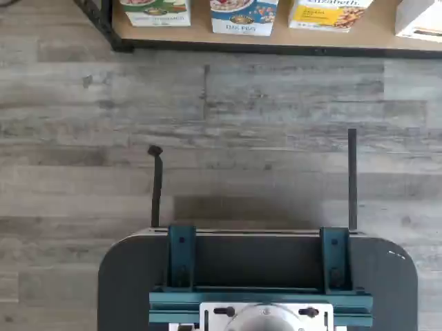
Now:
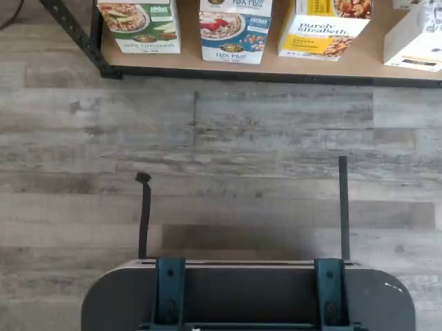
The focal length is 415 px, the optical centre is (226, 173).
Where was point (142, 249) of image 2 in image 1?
[155, 218]
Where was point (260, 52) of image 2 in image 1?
[270, 24]
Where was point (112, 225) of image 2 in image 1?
[126, 196]
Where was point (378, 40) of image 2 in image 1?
[390, 11]
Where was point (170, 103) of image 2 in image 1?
[181, 77]
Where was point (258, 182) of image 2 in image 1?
[268, 155]
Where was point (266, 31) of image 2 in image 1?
[276, 2]
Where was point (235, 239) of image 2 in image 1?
[244, 210]
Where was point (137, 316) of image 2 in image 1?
[151, 280]
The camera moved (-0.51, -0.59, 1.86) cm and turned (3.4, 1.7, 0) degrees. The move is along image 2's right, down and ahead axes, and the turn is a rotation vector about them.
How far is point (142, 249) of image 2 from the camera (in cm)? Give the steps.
Match in image 1: (155, 218)
Lens distortion: small
Without the rotation = (155, 218) rotated by (-3.4, -1.7, 0) degrees = (142, 243)
Disparity in y = 243 - 249 = -6 px, too small to triangulate
Depth by eye: about 96.0 cm
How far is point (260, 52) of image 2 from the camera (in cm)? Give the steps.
Match in image 1: (270, 24)
Lens distortion: small
Without the rotation = (270, 24) rotated by (-3.4, -1.7, 0) degrees = (257, 52)
Disparity in x = 257 - 260 = -3 px, too small to triangulate
Depth by eye: about 84.5 cm
